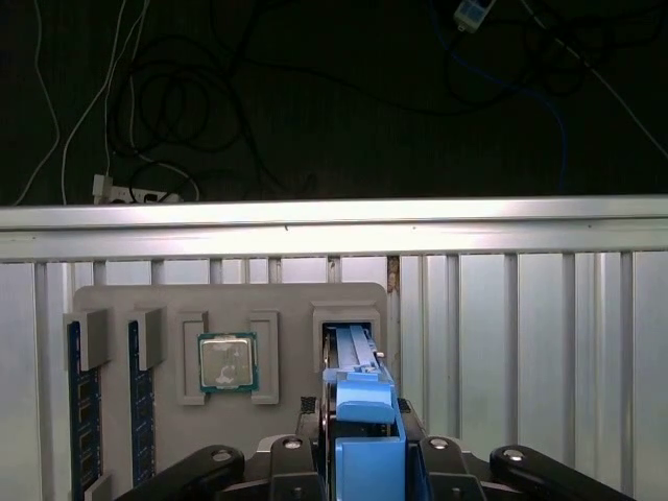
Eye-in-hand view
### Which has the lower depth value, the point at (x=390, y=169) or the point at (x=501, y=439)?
the point at (x=501, y=439)

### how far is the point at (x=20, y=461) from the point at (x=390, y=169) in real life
around 96.9 cm

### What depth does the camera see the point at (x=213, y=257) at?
around 27.7 cm

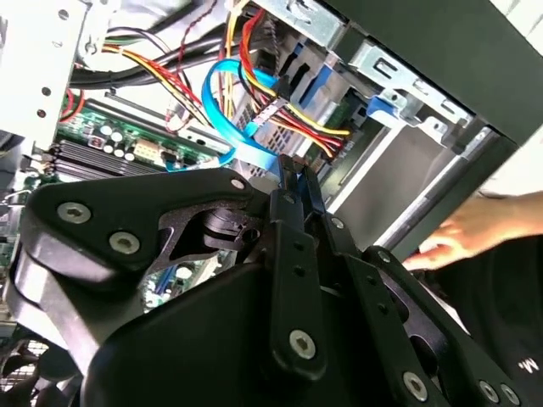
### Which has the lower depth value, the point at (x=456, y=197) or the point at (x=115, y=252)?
the point at (x=115, y=252)

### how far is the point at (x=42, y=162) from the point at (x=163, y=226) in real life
around 25.9 cm

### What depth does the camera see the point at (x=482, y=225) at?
around 46.7 cm

